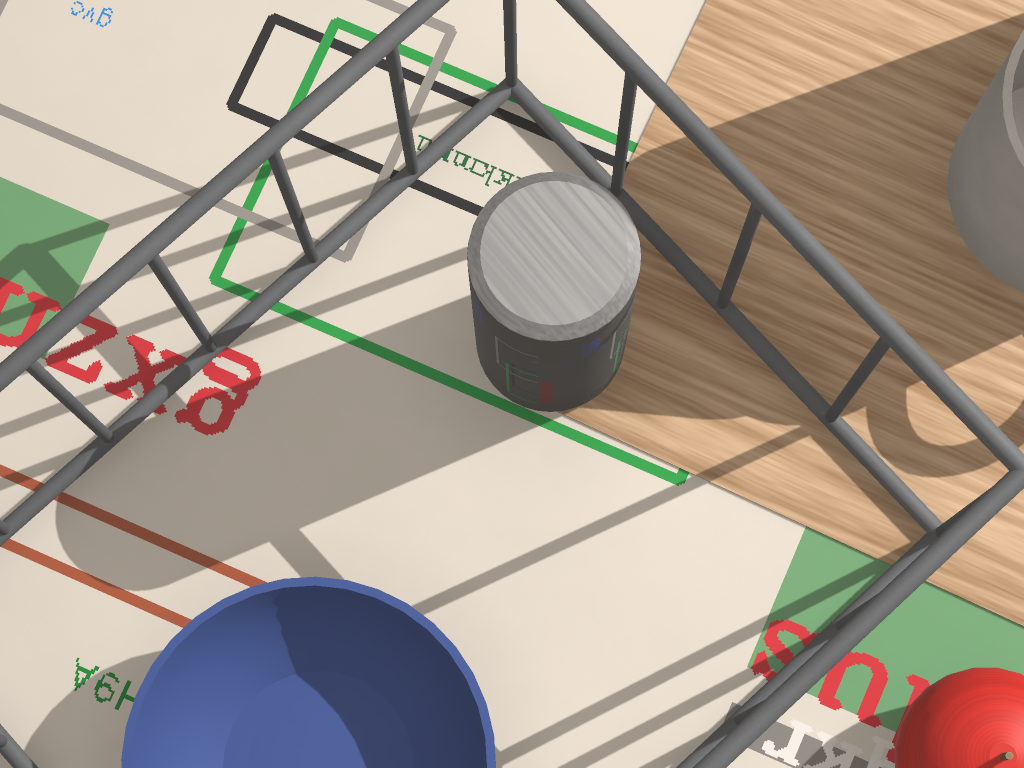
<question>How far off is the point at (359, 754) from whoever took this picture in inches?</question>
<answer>32.8 in</answer>
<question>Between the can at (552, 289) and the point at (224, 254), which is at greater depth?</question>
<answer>the point at (224, 254)</answer>
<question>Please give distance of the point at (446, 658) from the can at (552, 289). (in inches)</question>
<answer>5.8 in</answer>
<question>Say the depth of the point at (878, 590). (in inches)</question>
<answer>33.0 in</answer>
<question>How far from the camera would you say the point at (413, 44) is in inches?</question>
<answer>34.8 in</answer>
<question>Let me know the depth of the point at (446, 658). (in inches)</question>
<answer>31.8 in</answer>
